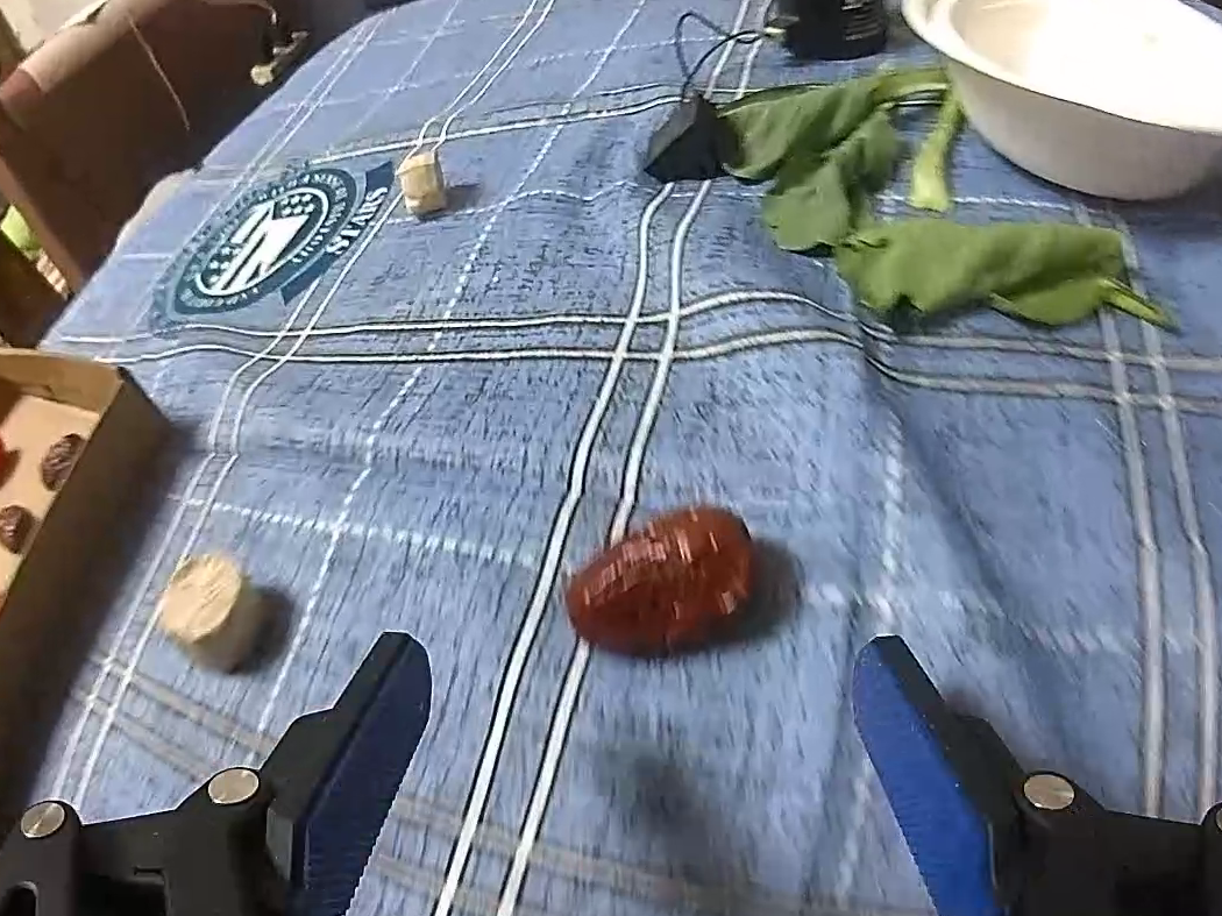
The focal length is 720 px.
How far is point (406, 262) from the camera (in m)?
0.273
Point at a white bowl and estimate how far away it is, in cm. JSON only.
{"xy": [1094, 80], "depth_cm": 22.5}
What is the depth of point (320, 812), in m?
0.069
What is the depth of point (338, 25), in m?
1.252
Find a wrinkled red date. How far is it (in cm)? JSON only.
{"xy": [661, 590], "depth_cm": 14.5}
